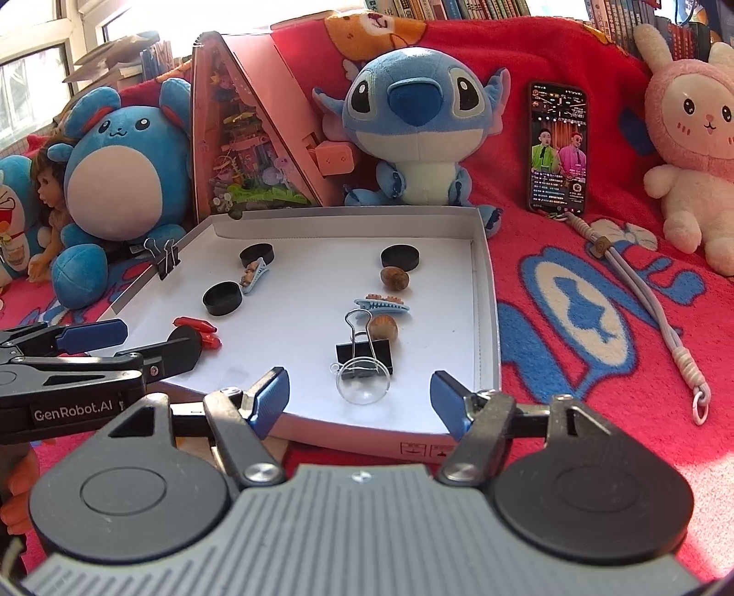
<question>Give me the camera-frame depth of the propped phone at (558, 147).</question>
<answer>33.0 cm</answer>
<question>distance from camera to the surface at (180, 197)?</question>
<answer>36.6 cm</answer>
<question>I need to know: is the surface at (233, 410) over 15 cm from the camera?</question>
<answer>No</answer>
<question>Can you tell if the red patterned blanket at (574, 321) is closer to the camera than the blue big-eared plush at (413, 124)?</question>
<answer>Yes</answer>
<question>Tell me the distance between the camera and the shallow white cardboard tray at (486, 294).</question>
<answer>21.9 cm</answer>
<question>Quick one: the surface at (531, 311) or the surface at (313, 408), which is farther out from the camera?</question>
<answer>The surface at (531, 311)</answer>
